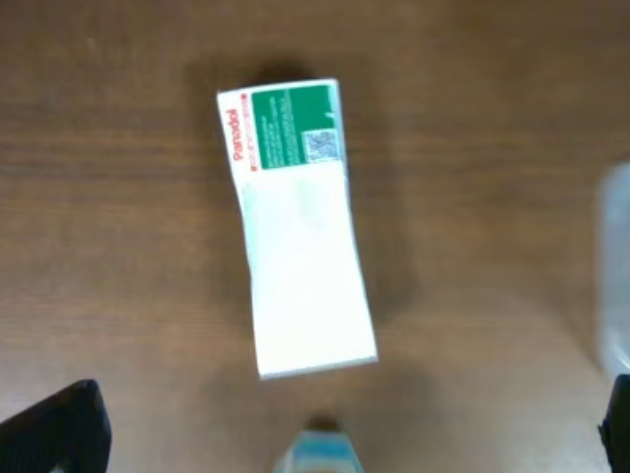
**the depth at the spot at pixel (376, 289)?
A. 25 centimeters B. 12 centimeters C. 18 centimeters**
A.

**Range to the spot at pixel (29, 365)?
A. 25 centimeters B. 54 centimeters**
A.

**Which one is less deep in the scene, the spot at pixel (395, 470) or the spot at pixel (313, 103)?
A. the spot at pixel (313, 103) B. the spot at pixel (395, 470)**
A.

